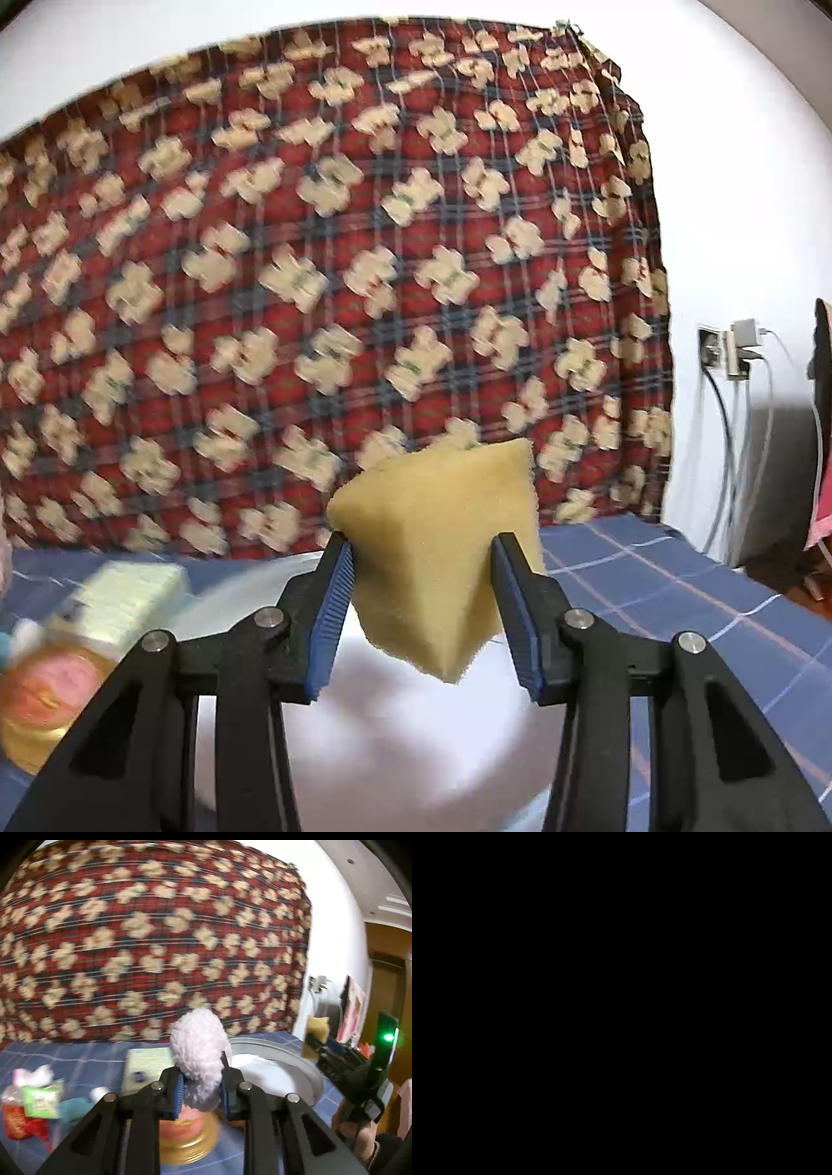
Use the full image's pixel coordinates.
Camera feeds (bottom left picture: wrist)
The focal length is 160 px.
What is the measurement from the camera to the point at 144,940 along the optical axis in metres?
0.339

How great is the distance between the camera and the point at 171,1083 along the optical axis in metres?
0.085

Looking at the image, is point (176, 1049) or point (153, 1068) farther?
point (153, 1068)

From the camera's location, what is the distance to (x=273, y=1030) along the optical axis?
671 millimetres

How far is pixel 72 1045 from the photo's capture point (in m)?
0.336

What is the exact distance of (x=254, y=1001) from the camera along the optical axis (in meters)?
0.569

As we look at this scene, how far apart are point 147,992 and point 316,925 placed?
98.3 cm

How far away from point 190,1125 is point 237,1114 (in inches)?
5.08

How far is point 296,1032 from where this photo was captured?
2.562ft

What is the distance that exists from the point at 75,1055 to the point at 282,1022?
2.663 ft

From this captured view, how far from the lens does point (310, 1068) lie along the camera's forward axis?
0.301 meters

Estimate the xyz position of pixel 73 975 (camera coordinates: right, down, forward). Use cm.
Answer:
(-31.7, -10.1, 28.5)

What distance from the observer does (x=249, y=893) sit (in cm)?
40.2

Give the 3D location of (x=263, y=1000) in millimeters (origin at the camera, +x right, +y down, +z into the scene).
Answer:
(246, -62, 586)

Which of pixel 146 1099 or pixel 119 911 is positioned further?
pixel 119 911

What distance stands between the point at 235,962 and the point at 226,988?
0.303 ft

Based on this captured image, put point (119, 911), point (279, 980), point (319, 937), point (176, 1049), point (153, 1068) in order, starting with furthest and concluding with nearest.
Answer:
point (319, 937) → point (279, 980) → point (119, 911) → point (153, 1068) → point (176, 1049)
